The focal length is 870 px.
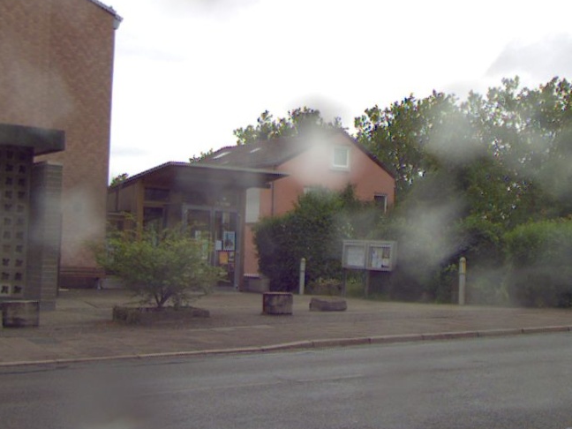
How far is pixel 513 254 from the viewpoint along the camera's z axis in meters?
22.3

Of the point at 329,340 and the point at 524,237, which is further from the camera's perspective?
the point at 524,237

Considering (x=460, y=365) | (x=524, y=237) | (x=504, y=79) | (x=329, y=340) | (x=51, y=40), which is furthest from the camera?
(x=504, y=79)

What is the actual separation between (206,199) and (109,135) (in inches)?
148

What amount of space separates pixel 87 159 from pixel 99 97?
198cm

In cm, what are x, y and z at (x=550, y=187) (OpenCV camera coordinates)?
(1420, -136, 4736)

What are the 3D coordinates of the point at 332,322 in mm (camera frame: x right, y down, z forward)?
(805, 1828, 15257)

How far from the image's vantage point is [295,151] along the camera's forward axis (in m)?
51.9

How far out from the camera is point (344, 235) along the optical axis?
27.0 metres

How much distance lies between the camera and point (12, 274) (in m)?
20.2

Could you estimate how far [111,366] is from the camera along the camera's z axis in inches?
400

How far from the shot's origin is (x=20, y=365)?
1048cm

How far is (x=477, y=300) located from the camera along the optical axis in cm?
2096

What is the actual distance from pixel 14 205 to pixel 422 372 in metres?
13.3

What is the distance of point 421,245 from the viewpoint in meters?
25.9

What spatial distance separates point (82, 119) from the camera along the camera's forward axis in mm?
27677

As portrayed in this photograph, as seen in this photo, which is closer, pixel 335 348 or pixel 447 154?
pixel 335 348

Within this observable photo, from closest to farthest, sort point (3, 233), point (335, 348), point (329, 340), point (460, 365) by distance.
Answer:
point (460, 365)
point (335, 348)
point (329, 340)
point (3, 233)

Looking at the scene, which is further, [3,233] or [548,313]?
[3,233]

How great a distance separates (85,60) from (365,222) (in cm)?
1105

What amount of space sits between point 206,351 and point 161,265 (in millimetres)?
3577

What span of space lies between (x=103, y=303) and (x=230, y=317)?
492cm

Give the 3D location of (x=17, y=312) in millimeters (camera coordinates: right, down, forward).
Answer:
(-4378, 1543, 13974)
